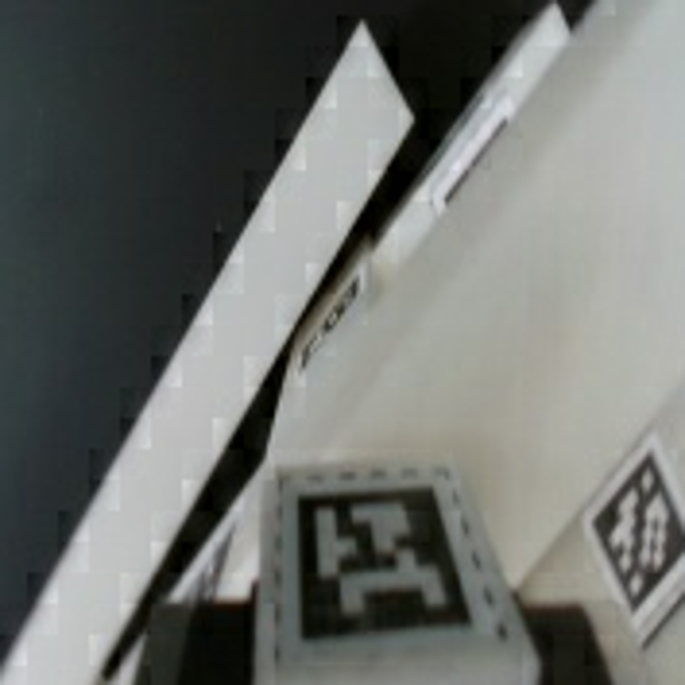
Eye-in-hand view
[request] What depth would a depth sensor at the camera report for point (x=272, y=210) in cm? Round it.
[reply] 16 centimetres
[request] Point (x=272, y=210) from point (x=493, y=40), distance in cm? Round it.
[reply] 7 centimetres
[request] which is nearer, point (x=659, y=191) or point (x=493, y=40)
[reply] Point (x=659, y=191)
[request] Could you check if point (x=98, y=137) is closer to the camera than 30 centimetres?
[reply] Yes
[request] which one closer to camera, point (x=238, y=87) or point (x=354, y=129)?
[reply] Point (x=354, y=129)
